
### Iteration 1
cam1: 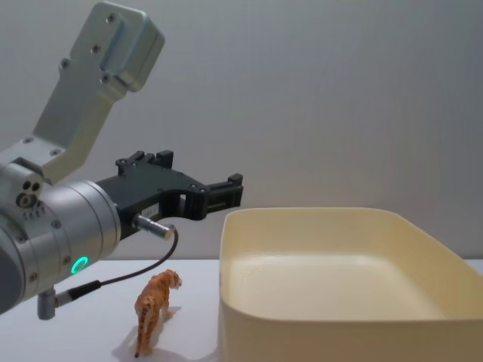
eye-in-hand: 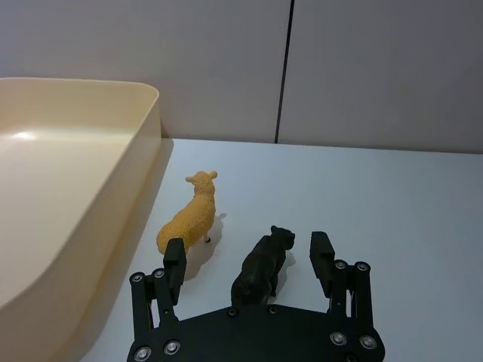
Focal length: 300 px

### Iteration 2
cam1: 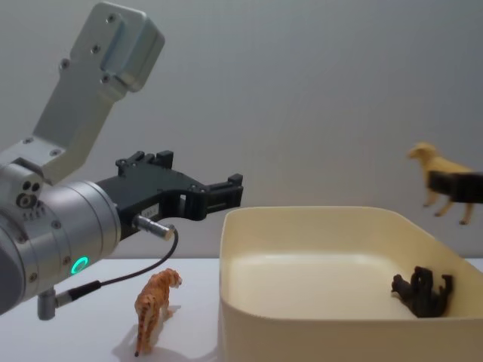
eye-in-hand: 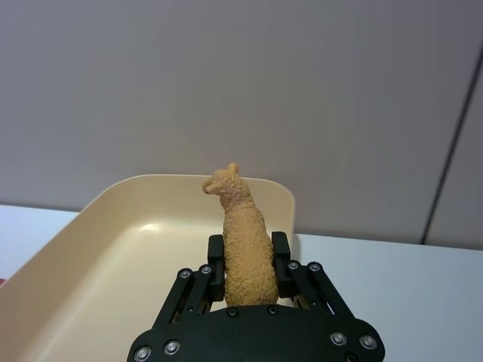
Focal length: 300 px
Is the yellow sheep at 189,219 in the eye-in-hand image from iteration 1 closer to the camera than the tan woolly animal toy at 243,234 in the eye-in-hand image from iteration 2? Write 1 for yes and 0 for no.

0

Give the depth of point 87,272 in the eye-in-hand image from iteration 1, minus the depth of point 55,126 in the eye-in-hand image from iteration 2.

-18.1 cm

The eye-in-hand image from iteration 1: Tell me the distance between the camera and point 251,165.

40.9 cm

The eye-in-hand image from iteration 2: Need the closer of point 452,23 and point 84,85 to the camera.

point 452,23

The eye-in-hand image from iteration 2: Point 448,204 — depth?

33.9 cm

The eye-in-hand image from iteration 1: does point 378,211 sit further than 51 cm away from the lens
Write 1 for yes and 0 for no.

0

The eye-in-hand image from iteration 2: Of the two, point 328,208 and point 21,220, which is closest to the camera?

point 328,208

